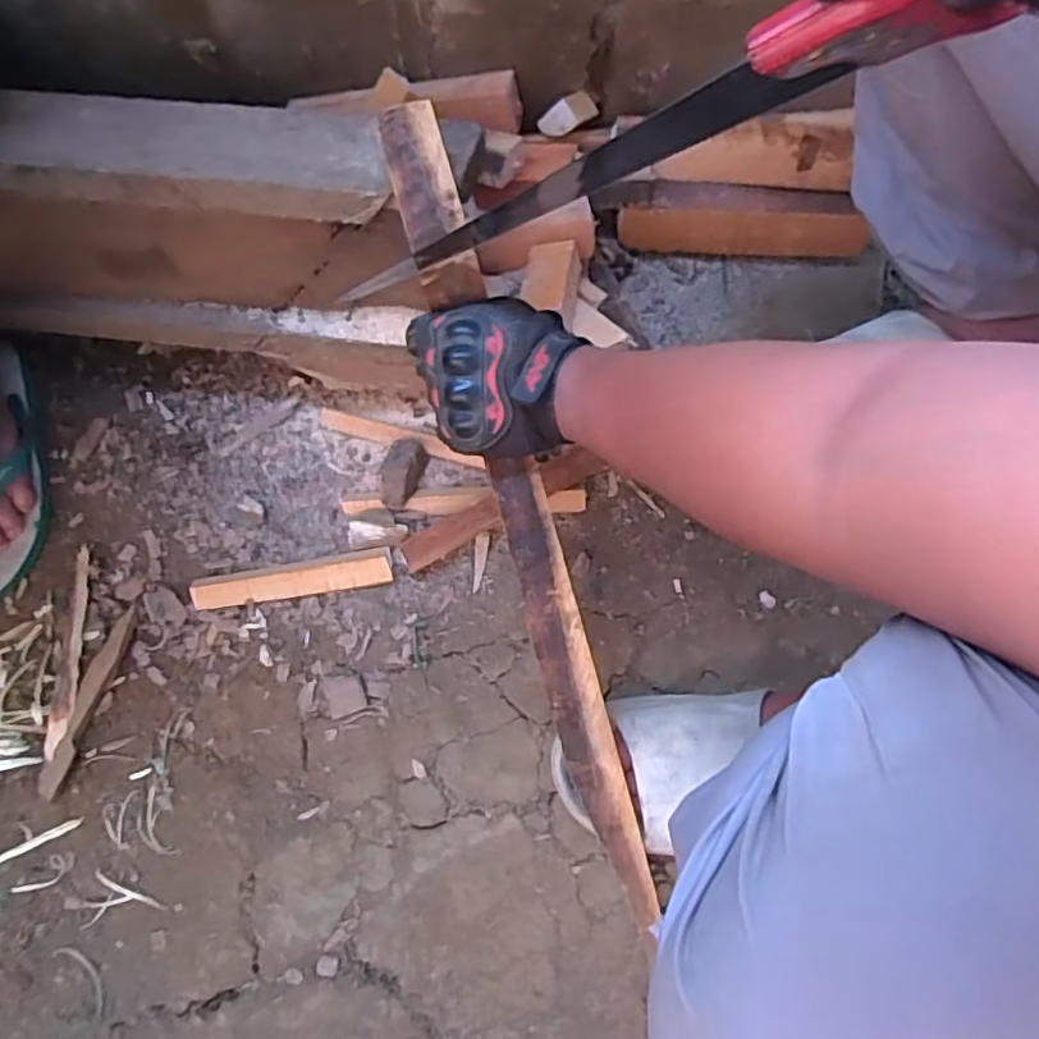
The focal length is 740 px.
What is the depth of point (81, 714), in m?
0.616
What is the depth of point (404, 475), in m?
0.665
